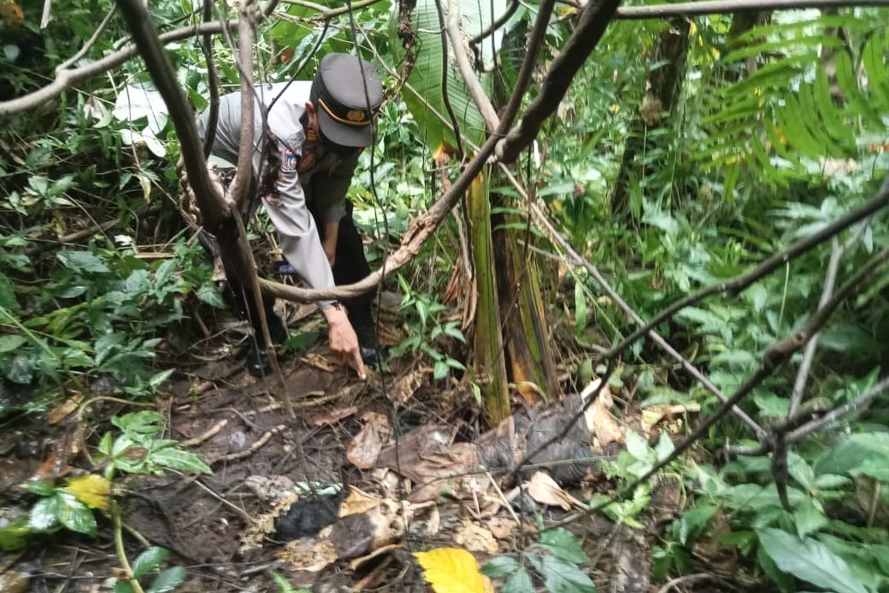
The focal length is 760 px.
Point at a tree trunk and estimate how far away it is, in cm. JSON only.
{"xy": [486, 307], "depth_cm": 218.0}
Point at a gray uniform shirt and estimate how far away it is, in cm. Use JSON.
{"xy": [290, 182], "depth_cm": 213.7}
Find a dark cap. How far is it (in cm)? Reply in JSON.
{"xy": [346, 98], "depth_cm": 210.1}
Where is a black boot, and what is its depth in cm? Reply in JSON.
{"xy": [258, 347], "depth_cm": 256.2}
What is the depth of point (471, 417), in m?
2.272
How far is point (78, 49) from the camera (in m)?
2.661
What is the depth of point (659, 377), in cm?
225.5
